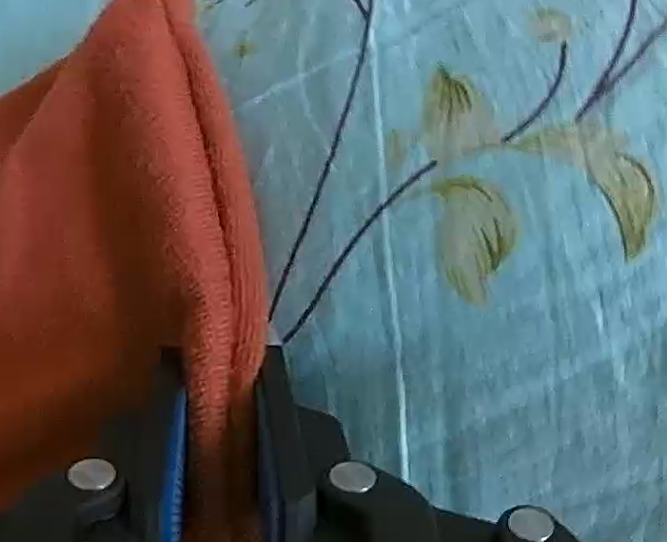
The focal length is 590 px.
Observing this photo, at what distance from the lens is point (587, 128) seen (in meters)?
0.106

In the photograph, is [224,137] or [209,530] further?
[224,137]

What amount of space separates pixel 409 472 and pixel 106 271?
76mm

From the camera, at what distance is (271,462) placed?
0.273 feet

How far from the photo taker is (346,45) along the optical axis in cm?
13.3

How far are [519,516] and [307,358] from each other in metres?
0.055

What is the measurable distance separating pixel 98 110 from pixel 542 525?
0.418ft

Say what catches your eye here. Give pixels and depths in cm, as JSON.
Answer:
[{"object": "bed", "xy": [651, 254], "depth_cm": 9.7}]

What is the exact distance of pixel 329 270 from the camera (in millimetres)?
118

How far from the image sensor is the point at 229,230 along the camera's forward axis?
115mm

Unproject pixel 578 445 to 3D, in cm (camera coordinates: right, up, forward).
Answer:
(4.4, -3.1, 9.4)

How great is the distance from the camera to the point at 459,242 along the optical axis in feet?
0.359

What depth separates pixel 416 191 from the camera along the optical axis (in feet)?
0.376

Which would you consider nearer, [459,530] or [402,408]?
[459,530]

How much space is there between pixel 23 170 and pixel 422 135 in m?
0.103

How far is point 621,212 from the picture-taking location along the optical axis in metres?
0.100

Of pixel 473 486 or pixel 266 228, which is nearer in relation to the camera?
pixel 473 486

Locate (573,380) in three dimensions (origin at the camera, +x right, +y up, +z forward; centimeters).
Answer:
(4.3, -2.0, 9.7)
